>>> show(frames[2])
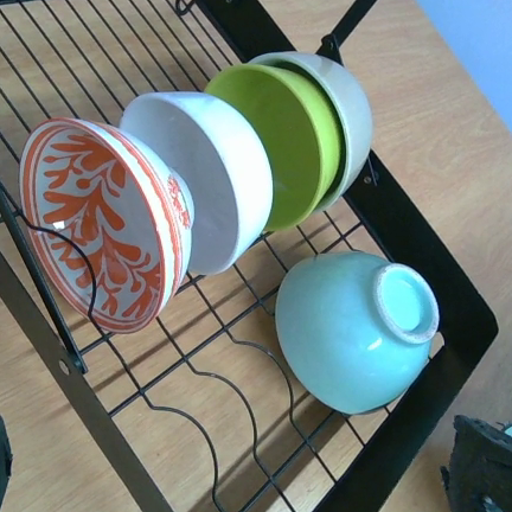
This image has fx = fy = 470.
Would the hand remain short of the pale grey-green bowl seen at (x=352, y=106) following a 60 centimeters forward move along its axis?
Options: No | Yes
No
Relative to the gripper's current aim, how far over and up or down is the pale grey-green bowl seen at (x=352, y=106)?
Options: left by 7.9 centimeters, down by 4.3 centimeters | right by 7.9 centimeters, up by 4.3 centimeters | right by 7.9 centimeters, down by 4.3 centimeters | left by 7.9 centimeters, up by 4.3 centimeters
right by 7.9 centimeters, up by 4.3 centimeters
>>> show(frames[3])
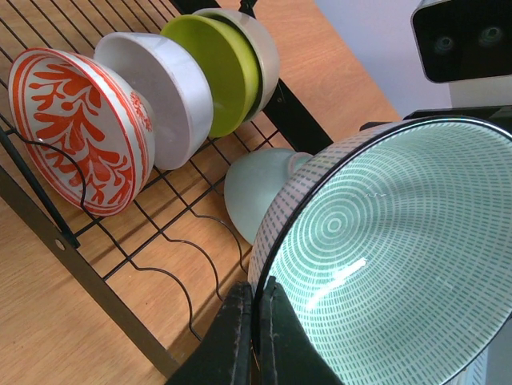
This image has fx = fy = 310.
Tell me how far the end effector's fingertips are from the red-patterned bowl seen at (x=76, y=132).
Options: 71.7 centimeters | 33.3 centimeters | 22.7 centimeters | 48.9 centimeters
22.7 centimeters
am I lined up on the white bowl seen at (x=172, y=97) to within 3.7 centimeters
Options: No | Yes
No
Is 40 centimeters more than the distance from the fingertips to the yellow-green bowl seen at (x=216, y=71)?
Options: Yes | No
Yes
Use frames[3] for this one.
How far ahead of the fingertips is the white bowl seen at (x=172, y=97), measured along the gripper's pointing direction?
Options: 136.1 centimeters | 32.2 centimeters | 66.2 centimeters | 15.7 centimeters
15.7 centimeters
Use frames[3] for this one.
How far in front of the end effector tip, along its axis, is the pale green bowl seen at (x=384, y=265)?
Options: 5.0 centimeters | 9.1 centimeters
5.0 centimeters
